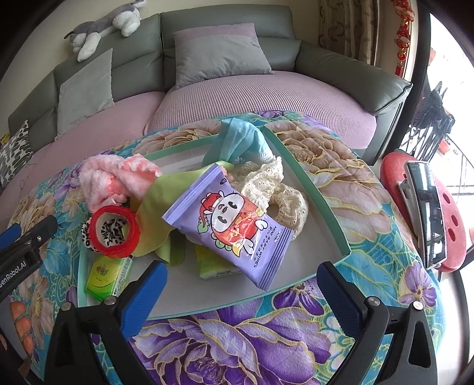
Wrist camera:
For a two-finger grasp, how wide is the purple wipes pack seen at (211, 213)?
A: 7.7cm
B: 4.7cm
B
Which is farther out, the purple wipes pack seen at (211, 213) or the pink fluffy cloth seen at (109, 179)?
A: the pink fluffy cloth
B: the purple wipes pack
A
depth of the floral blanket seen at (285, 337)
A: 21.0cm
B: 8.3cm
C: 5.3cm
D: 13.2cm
D
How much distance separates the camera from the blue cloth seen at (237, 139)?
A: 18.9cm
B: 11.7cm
A
